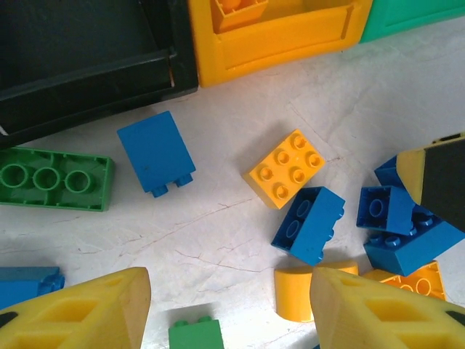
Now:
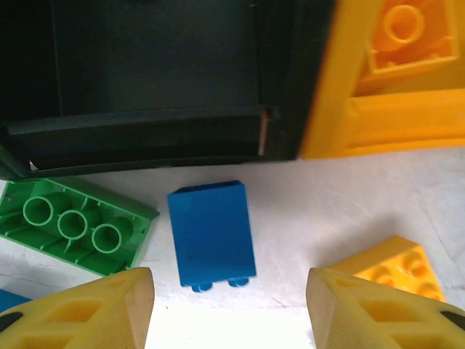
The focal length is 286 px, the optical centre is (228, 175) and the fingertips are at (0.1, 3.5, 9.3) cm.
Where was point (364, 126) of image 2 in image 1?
[231, 52]
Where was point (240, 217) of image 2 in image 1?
[172, 132]
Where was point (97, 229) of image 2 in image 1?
[68, 176]
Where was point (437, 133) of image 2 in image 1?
[276, 49]
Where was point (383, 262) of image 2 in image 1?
[278, 146]
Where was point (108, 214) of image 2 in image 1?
[74, 163]
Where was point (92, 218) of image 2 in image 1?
[62, 169]
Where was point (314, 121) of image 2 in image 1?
[199, 53]
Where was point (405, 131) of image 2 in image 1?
[256, 52]
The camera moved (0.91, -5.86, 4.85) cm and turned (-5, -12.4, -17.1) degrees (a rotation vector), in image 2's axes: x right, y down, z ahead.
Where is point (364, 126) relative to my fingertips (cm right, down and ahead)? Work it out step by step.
In image 1: (231, 52)
Lens distortion: small
Corrected for the turn = (231, 52) rotated by (5, 12.4, 17.1) degrees = (338, 32)
Disparity in y = 32 - 126 = -94 px
Pixels from centre = 32 - 175 = -143 px
Depth = (focal length * move down - pixels from centre * move ahead) / disparity = (286 * (-5.86) - (-143) * 4.85) / (-94) = (-1675.96 - (-693.55)) / (-94) = -982.41 / (-94) = 10.5 cm
Right of the camera = (x - centre x) * depth / focal length = (364 - 228) * 10.5 / 286 = 5.0 cm
Down from the camera = (y - centre y) * depth / focal length = (126 - 175) * 10.5 / 286 = -1.8 cm
Offset = (right, down, depth) - fingertips = (5.0, -1.8, 10.5) - (0.1, 3.5, 9.3) = (4.9, -5.3, 1.2) cm
Between the fingers? no
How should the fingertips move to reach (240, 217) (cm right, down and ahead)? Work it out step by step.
In image 1: (172, 132)
Lens distortion: small
Corrected for the turn = (172, 132) rotated by (5, 12.4, 17.1) degrees = (252, 102)
Disparity in y = 102 - 217 = -115 px
Pixels from centre = 102 - 175 = -73 px
Depth = (focal length * move down - pixels from centre * move ahead) / disparity = (286 * (-5.86) - (-73) * 4.85) / (-115) = (-1675.96 - (-354.05)) / (-115) = -1321.91 / (-115) = 11.5 cm
Right of the camera = (x - centre x) * depth / focal length = (240 - 228) * 11.5 / 286 = 0.5 cm
Down from the camera = (y - centre y) * depth / focal length = (217 - 175) * 11.5 / 286 = 1.7 cm
Offset = (right, down, depth) - fingertips = (0.5, 1.7, 11.5) - (0.1, 3.5, 9.3) = (0.4, -1.8, 2.2) cm
Between the fingers? no
